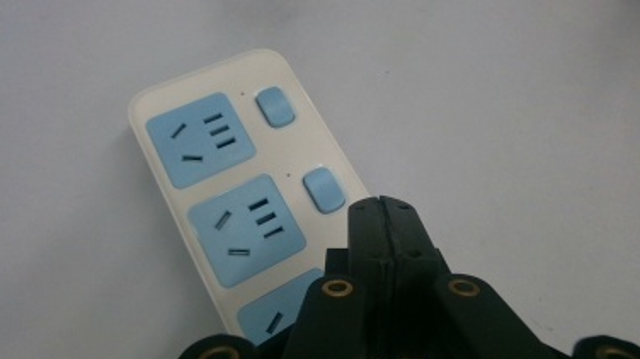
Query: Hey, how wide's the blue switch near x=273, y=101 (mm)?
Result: 11 mm
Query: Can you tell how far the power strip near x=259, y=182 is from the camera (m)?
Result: 0.14 m
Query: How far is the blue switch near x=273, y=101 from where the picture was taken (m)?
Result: 0.15 m
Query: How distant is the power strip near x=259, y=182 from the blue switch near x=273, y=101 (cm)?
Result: 4 cm
